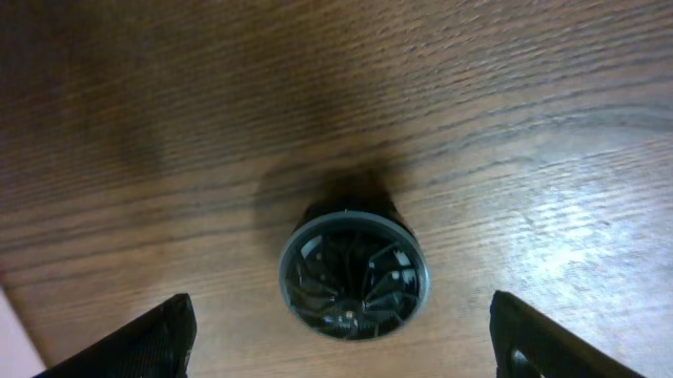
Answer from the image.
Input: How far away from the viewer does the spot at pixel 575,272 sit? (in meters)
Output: Looks like 0.135 m.
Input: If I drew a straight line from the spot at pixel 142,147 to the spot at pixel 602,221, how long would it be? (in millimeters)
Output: Around 177 mm, point to point.
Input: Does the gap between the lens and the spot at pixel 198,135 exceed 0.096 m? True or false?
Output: True
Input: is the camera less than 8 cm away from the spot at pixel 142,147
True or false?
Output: False
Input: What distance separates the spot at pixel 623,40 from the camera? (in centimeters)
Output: Maybe 10.6 cm.
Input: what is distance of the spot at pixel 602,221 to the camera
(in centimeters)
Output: Somewhere near 12.7 cm.
